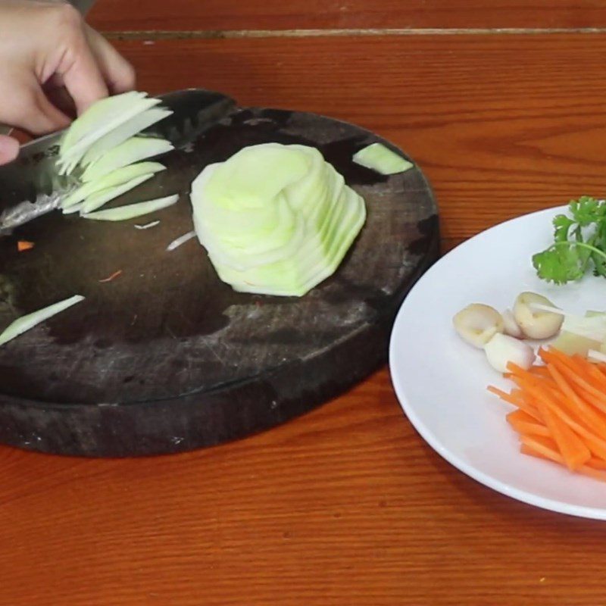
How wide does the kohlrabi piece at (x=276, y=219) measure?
0.097 metres

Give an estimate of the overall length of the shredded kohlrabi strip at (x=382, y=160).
0.037 metres

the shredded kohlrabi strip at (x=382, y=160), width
0.017 metres

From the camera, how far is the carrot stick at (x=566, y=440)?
0.665 metres

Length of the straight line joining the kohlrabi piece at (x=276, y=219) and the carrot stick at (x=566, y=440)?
0.222 metres

